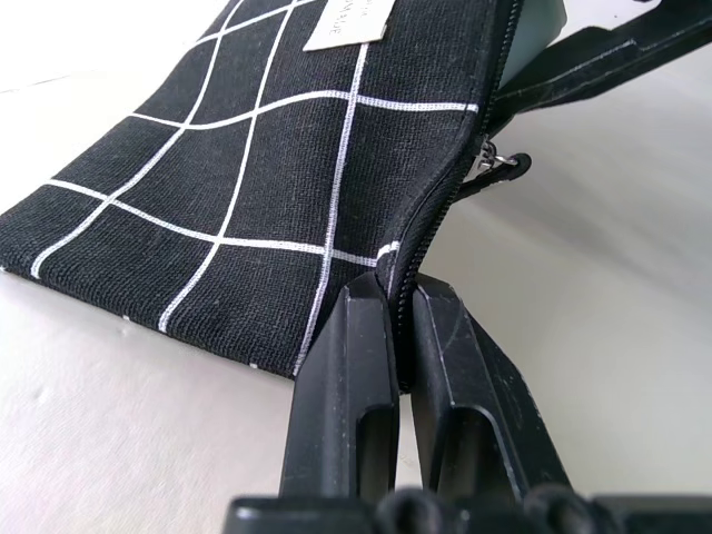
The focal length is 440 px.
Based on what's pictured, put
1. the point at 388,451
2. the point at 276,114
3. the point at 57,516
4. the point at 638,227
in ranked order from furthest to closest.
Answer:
the point at 638,227 > the point at 276,114 > the point at 57,516 > the point at 388,451

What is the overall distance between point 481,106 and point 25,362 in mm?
138

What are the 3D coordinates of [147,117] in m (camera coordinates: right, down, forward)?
(-0.081, -0.059, 0.168)

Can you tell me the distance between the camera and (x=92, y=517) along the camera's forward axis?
0.342 ft

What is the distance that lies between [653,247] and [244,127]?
0.17m

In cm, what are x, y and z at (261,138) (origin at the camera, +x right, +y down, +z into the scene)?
(-2.9, -4.1, 13.7)

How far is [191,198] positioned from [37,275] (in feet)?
0.16

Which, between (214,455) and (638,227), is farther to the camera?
(638,227)

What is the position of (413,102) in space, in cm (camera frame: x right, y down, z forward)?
(1.5, -4.4, 11.5)

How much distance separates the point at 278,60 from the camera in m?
0.14

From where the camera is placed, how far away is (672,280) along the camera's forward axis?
176mm

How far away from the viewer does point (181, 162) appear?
152 mm

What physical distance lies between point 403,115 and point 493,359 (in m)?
0.07

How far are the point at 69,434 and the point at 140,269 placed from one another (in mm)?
47

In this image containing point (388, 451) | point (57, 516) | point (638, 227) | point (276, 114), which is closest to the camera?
point (388, 451)

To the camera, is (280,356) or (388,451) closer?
(388,451)

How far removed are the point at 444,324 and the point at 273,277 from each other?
0.06m

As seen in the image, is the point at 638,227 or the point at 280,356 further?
the point at 638,227

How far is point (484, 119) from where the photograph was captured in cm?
10.3

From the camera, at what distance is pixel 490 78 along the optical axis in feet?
0.34

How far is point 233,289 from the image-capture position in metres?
0.12

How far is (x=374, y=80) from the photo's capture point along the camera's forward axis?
0.12 metres

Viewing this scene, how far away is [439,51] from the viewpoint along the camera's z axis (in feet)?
0.38
